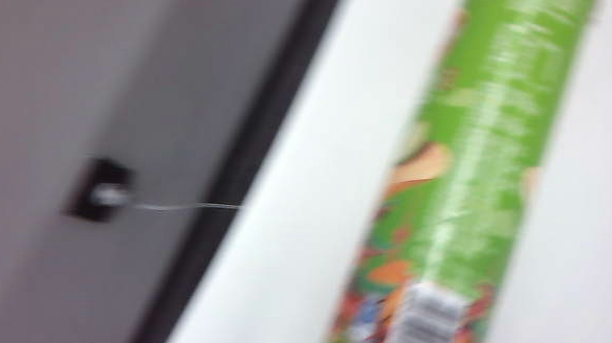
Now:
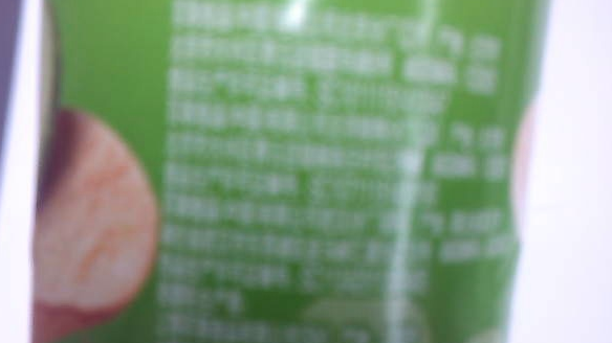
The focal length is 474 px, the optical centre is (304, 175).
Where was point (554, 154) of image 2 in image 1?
out of view
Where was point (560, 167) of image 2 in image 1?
out of view
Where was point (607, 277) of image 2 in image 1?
out of view
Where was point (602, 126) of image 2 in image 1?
out of view
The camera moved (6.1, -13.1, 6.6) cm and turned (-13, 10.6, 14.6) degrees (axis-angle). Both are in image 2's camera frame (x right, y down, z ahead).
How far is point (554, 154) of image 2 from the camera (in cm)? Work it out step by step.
In image 1: out of view, so can't triangulate
Estimated depth: about 20.8 cm
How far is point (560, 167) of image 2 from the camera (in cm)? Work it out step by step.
In image 1: out of view, so can't triangulate
Estimated depth: about 20.8 cm
